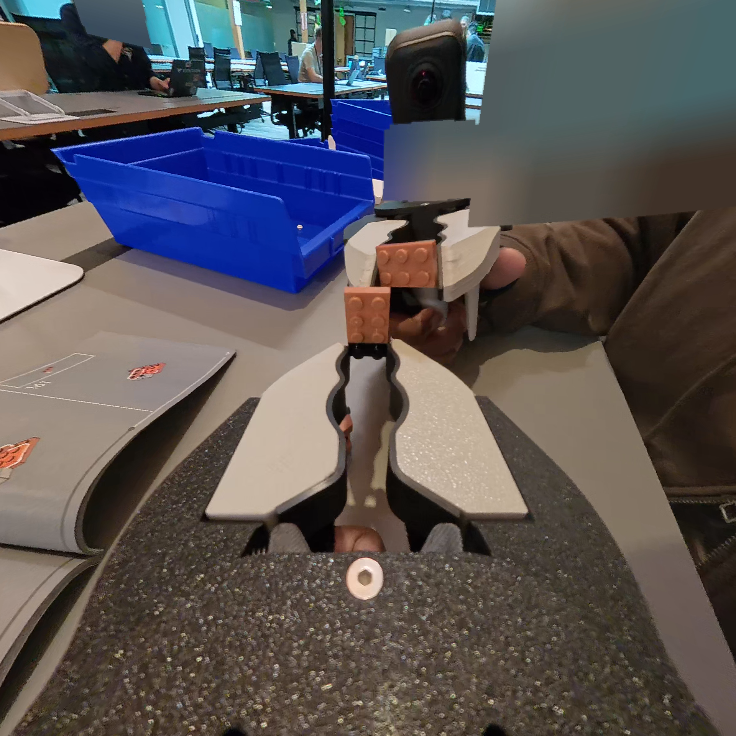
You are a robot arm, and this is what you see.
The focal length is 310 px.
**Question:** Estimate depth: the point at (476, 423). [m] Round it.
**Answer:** Roughly 0.08 m.

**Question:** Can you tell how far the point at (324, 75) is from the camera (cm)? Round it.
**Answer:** I'd say 123 cm.

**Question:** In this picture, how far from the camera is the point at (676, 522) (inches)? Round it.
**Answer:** 8 in from the camera.

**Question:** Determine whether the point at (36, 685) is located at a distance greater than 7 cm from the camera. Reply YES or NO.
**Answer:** YES.

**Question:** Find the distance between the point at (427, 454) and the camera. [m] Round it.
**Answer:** 0.08 m, roughly.

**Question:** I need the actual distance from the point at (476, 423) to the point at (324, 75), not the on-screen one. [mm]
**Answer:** That's roughly 1656 mm.

